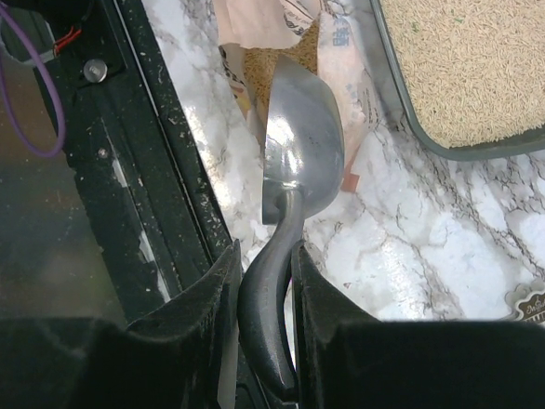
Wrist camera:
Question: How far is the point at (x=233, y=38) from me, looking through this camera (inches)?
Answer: 7

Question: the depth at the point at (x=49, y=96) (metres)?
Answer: 0.46

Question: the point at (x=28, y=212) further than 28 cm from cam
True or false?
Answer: true

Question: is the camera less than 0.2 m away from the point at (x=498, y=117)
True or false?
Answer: false

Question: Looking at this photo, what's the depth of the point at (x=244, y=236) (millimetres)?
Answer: 439

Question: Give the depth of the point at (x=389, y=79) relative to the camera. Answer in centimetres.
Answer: 42

